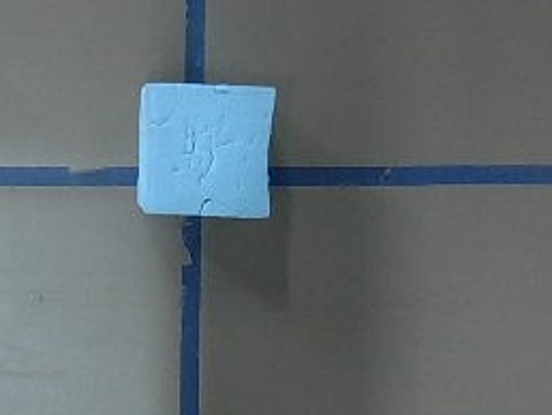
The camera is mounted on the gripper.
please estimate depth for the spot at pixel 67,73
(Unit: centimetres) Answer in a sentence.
From where the picture was taken, the spot at pixel 67,73 is about 49.9 centimetres away.
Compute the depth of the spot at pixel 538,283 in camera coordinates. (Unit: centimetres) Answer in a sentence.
The range from the camera to the spot at pixel 538,283 is 54.7 centimetres.
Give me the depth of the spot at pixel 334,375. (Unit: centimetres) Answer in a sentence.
The spot at pixel 334,375 is at a depth of 53.4 centimetres.
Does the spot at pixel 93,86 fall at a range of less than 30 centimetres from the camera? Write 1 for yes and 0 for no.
0
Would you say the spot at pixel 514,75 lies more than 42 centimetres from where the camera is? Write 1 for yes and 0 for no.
1
